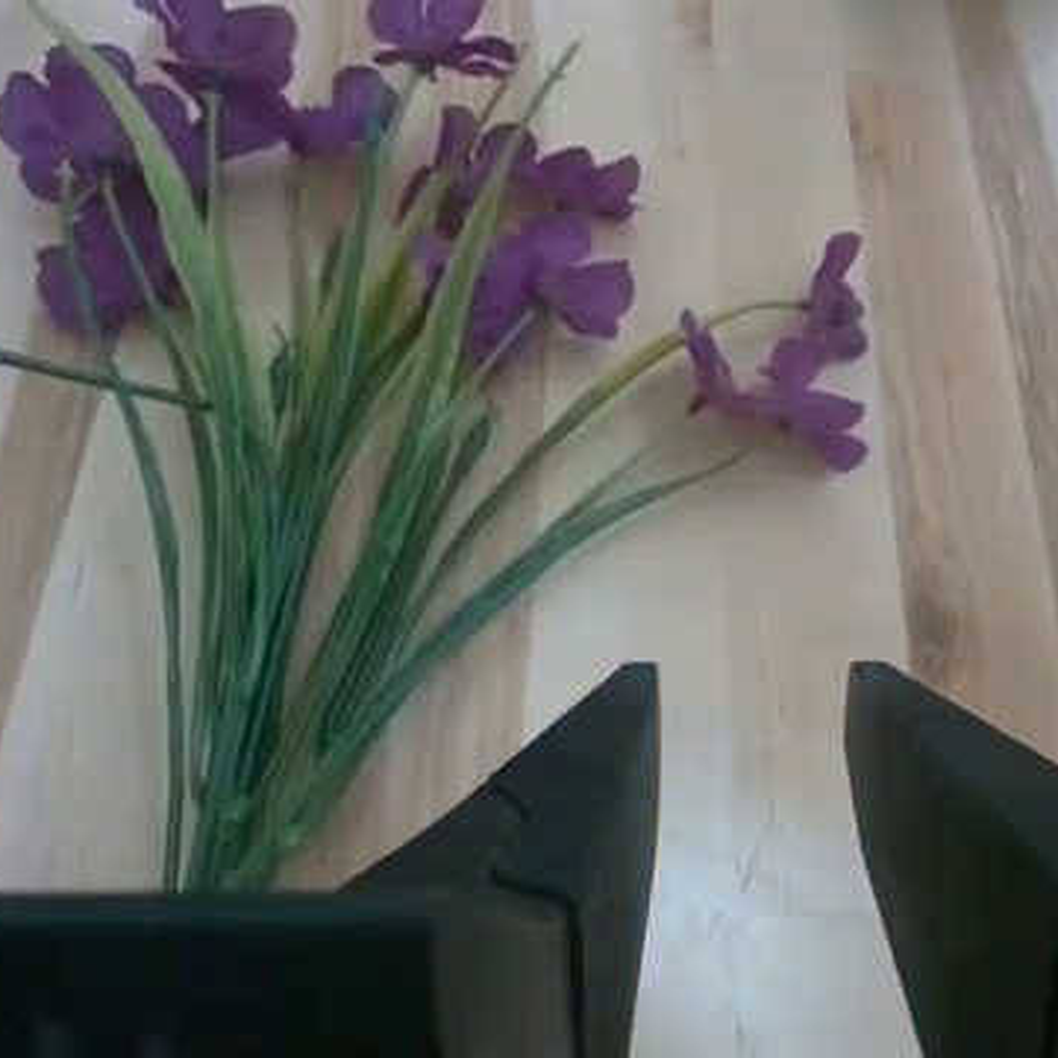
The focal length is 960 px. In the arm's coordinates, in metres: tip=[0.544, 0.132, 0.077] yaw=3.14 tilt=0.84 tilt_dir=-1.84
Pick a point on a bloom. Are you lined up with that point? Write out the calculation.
Bloom: at (57, 121)
Spot straight below the gripper: (592, 814)
Error right in the image ~ -0.121 m
Error up in the image ~ 0.129 m
Image right, in the arm's axes = (cos(yaw), sin(yaw)) = (cos(3.14), sin(3.14)) = (-1.000, 0.002)
Image up, in the arm's axes = (-sin(yaw), cos(yaw)) = (-0.002, -1.000)
Move = error right * image right + error up * image up = -0.121 * (-1.000, 0.002) + 0.129 * (-0.002, -1.000) = (0.121, -0.129) m
Target = tip + move = (0.544, 0.132) + (0.121, -0.129) = (0.665, 0.003) m
Distance to move = sqrt(0.121**2 + (-0.129)**2) = 0.177 m
Lined up (within 0.02 m)? 0.177 >= 0.02, so no
